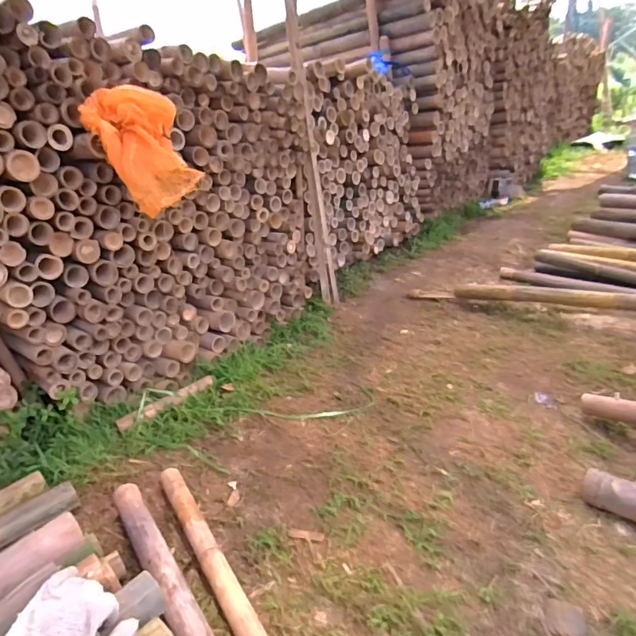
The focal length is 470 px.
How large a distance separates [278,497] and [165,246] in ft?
3.451

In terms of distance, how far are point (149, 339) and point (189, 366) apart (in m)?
0.190

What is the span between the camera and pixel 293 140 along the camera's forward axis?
7.203 ft

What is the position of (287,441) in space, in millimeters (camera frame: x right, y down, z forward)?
(-95, 391, 1491)

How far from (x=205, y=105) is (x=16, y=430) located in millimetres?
1339

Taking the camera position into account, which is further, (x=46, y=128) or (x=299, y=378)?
(x=299, y=378)

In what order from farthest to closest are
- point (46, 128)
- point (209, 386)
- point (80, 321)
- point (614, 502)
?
point (209, 386) → point (80, 321) → point (46, 128) → point (614, 502)

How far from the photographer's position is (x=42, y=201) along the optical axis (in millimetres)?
1421

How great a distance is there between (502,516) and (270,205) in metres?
1.624

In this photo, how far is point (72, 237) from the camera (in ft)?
5.035

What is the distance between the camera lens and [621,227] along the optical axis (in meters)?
2.489

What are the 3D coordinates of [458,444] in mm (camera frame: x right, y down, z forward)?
(421, 377, 1412)

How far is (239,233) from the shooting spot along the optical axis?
83.34 inches

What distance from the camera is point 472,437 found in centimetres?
143.3

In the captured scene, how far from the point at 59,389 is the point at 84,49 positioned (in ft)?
3.513

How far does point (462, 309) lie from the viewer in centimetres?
233.2

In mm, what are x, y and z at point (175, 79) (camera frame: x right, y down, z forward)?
(-498, -831, 1647)

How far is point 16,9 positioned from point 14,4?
1.0 centimetres

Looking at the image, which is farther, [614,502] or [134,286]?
[134,286]

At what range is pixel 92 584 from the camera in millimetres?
604

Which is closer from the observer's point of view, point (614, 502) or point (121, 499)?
point (614, 502)

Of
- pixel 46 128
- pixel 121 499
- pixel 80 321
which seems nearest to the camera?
pixel 121 499

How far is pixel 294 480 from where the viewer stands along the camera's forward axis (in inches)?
52.05
